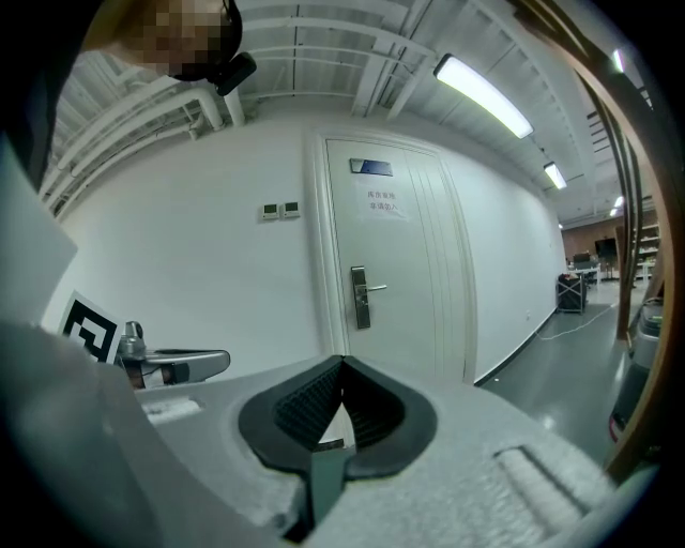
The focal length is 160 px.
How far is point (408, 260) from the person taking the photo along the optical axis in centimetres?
90.9

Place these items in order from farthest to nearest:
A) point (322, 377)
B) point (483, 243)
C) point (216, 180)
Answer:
1. point (483, 243)
2. point (216, 180)
3. point (322, 377)

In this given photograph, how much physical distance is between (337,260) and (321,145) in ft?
2.430

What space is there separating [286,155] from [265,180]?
20.5 centimetres

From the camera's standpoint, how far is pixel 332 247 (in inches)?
32.03

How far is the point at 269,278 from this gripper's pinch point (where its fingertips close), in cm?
72.5

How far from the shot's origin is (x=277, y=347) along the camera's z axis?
0.723 metres

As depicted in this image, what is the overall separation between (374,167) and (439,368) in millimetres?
1393

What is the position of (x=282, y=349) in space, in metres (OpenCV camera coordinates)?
(-0.302, 0.368, 0.727)

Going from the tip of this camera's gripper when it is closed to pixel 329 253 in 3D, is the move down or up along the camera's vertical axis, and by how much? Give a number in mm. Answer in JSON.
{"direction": "up", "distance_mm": 161}

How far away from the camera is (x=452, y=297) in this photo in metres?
0.962

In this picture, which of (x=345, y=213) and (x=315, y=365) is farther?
(x=345, y=213)

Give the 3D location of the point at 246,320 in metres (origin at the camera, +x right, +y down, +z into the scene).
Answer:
(-0.467, 0.222, 0.699)

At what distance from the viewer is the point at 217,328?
661 millimetres

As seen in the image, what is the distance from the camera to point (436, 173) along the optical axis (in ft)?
3.357

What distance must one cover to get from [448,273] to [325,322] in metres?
0.848

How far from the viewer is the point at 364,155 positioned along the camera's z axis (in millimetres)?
907

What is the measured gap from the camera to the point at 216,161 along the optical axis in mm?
704

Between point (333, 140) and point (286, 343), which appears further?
point (333, 140)

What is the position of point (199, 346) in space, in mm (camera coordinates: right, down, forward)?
(-736, 367, 625)

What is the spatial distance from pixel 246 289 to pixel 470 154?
226.0 cm

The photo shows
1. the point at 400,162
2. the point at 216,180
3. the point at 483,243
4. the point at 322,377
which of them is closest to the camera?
the point at 322,377

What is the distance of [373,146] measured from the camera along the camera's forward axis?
0.928m

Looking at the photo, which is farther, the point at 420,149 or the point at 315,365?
the point at 420,149

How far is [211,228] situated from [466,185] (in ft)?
6.115

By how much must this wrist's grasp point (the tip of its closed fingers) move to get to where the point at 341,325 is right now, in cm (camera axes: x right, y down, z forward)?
(-0.1, 20.7, 69.1)

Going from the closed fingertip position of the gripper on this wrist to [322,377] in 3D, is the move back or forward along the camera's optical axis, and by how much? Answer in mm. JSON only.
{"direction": "back", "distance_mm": 25}
